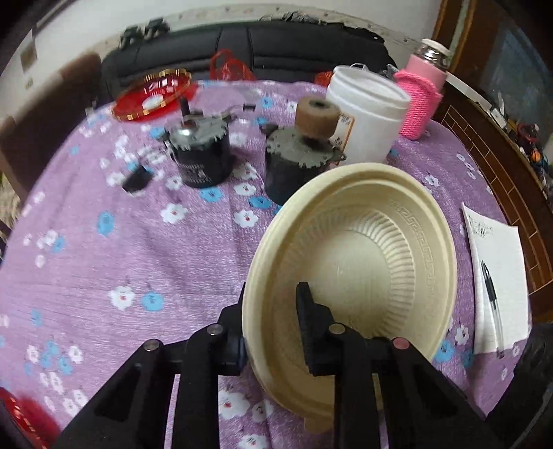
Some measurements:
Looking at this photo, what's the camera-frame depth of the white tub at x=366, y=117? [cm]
15.4 centimetres.

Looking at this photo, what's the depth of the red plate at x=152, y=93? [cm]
30.7 centimetres.

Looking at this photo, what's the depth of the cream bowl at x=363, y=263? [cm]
13.7 centimetres.

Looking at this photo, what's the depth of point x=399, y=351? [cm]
6.0 centimetres.

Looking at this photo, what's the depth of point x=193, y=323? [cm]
13.6 centimetres.

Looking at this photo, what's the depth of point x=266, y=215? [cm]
18.8 centimetres.

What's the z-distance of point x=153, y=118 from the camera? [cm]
26.3 centimetres.

